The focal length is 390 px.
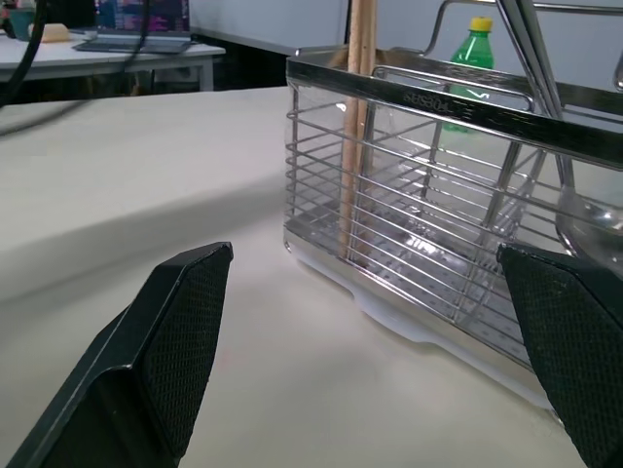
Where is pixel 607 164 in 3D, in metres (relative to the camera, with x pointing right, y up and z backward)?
(0.103, 0.024, -0.130)

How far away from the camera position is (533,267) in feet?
0.28

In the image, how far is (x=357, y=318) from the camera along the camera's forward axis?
26.0 centimetres

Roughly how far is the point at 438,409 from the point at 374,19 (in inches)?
8.77

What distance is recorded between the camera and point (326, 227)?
265 mm

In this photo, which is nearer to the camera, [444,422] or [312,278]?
[444,422]

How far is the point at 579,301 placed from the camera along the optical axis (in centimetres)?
6.9

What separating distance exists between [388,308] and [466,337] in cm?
5.1

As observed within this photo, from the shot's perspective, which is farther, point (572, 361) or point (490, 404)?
point (490, 404)

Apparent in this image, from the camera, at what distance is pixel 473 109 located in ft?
0.50

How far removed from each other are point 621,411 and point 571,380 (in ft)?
0.04

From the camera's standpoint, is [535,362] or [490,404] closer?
[535,362]

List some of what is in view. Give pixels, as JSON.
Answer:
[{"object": "basket", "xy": [438, 196]}]

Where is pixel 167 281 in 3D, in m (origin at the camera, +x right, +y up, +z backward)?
(-0.027, -0.009, -0.073)

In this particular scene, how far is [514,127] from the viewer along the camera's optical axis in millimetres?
145

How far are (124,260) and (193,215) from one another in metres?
0.07

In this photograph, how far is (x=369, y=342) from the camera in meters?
0.25

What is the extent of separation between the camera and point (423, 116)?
0.17 meters
